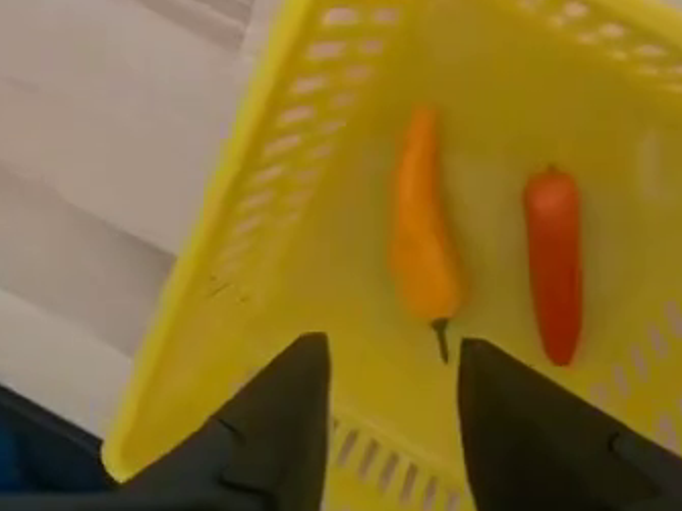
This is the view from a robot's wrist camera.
Q: From where the camera sits, does the orange pepper at <422, 229> lie nearer than pixel <283, 127>? (Y/N)
A: N
Q: What distance is the red pepper at <554, 261> from the camera at?
A: 15.7 centimetres
Q: From this vantage point, how far off is the yellow basket at <294, 143>?
A: 14.1 centimetres
Q: Depth of pixel <188, 151> from the viewer?
A: 18.9 centimetres
Q: How far back from the lens is pixel <389, 385>?
A: 19.7 centimetres
Q: Give the range difference of pixel <497, 316> relative to pixel <271, 408>.
A: 10.2 centimetres
